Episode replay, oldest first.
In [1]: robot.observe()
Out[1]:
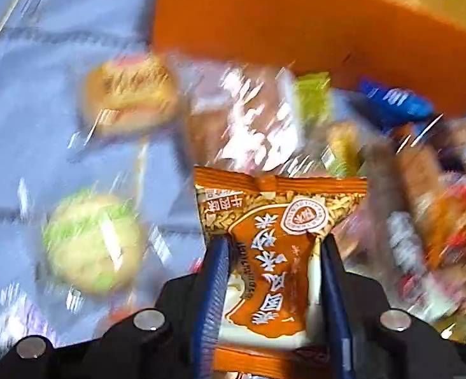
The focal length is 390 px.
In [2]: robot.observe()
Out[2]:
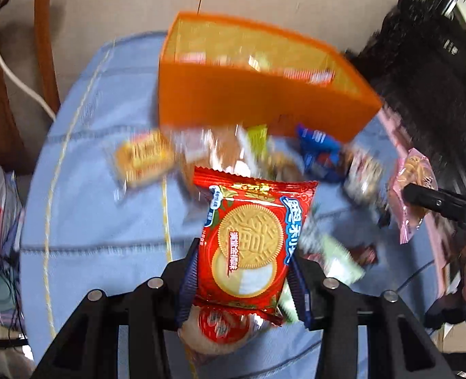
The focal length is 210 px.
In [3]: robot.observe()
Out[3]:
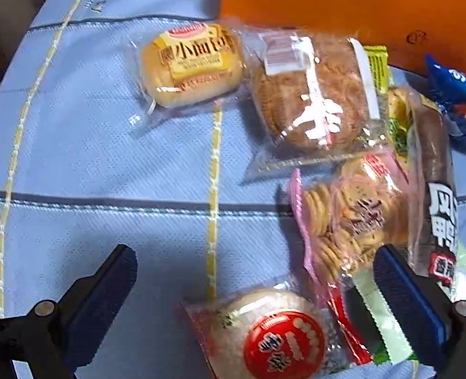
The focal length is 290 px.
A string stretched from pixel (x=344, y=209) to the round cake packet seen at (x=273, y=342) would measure 0.088m.
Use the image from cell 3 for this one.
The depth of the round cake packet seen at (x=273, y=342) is 0.150m.
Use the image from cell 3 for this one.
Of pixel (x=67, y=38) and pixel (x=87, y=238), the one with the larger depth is pixel (x=67, y=38).
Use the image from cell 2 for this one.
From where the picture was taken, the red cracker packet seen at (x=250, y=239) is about 0.092m away.
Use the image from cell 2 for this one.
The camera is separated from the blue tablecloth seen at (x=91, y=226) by 0.193m.
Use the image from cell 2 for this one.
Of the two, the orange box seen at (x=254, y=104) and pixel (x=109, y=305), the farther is the orange box seen at (x=254, y=104).
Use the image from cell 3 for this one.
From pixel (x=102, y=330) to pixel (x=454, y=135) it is 0.287m.
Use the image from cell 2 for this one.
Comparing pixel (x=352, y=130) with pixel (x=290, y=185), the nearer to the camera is pixel (x=290, y=185).
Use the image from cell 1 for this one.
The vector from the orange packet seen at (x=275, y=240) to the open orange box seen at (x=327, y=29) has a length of 0.227m.
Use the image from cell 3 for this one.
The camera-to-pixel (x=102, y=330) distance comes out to 0.079m.
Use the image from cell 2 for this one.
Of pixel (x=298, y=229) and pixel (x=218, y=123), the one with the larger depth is pixel (x=218, y=123).
